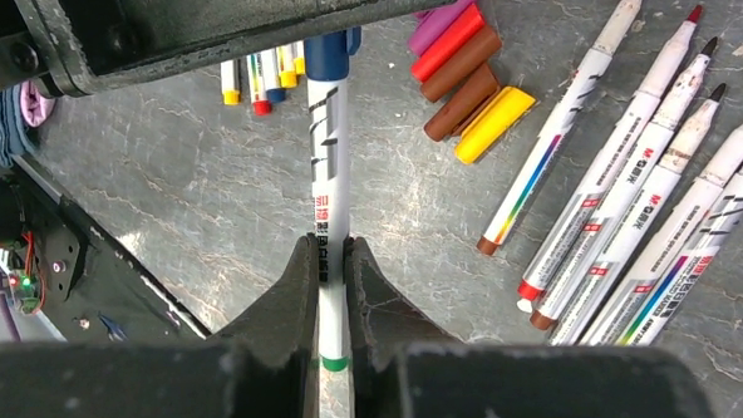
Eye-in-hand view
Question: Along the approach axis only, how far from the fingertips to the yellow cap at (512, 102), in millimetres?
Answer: 86

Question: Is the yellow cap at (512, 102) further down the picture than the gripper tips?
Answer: no

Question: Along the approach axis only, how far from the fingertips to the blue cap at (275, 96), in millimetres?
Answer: 144

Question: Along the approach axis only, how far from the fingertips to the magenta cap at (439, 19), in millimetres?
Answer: 127

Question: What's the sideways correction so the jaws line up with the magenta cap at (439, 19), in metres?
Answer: 0.048 to the right

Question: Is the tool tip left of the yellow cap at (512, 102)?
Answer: yes

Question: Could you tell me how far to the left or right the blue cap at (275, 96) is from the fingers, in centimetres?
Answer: 3.6 to the left

